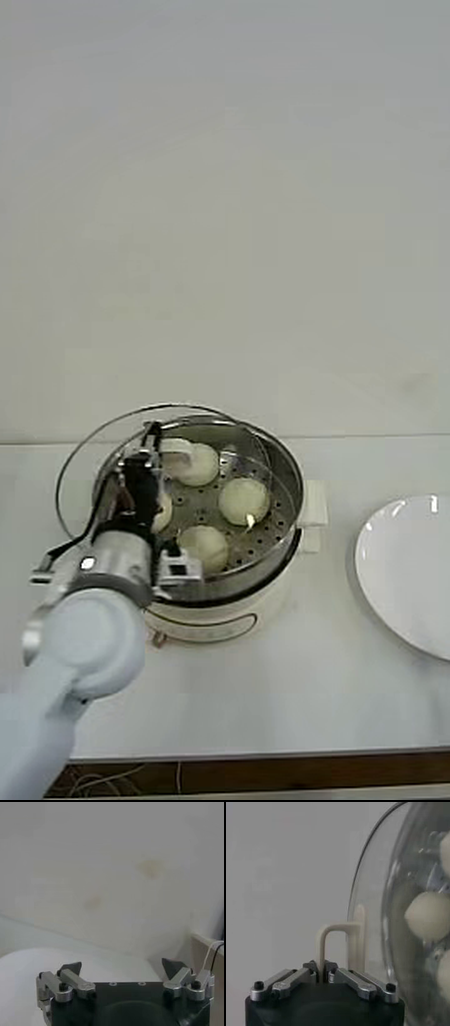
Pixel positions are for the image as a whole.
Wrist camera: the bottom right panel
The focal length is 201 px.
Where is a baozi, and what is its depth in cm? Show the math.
Position in the image: (429, 914)
Edges: (417, 935), (446, 895)
Size in pixels = √((446 − 417)² + (935 − 895)²) = 49 px
Real size ≈ 6.7 cm
Depth = focal length × real size / size in pixels = 201 × 6.7 / 49 = 27.5 cm
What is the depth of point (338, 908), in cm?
51.5
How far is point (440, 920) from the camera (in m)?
0.26
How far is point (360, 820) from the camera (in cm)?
51.5
